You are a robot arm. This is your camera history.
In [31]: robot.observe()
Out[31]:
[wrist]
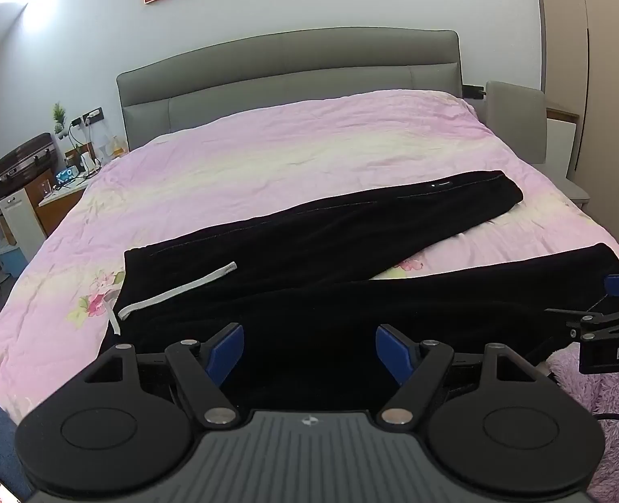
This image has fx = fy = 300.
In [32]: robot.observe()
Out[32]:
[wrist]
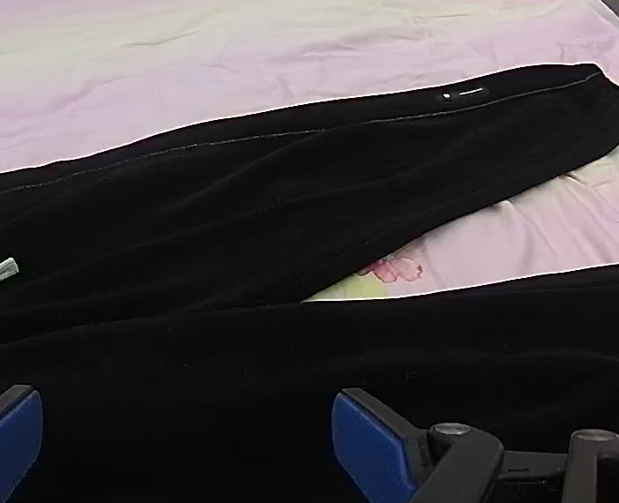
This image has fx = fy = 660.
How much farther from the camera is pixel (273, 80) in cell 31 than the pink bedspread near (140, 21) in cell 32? 42.2 cm.
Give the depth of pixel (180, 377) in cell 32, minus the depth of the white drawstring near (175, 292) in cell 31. -9.6 cm.
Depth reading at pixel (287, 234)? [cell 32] 52.7 cm.
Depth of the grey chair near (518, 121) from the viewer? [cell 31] 109.3 cm.
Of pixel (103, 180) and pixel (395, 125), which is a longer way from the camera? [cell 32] Pixel (395, 125).
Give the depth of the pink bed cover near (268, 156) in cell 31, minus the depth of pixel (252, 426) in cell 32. 54.5 cm.
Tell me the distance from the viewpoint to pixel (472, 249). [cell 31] 48.5 cm.
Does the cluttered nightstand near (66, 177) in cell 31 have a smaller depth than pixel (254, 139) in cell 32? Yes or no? No.
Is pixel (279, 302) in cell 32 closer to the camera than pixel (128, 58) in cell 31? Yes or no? Yes.
